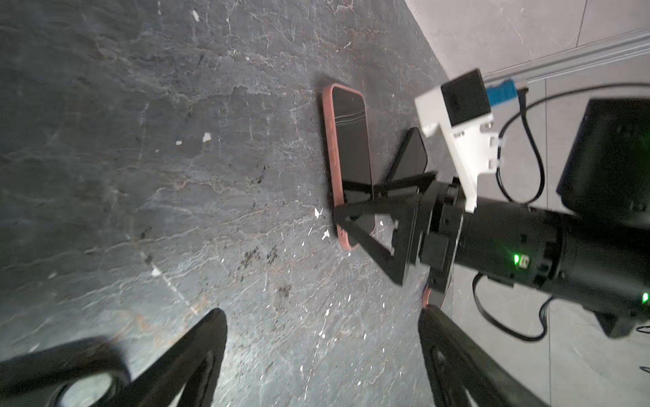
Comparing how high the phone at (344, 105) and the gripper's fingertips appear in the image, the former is higher.
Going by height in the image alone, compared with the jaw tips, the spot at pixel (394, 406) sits lower.
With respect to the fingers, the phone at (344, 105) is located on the right.
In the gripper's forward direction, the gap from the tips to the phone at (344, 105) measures 7.2 inches.
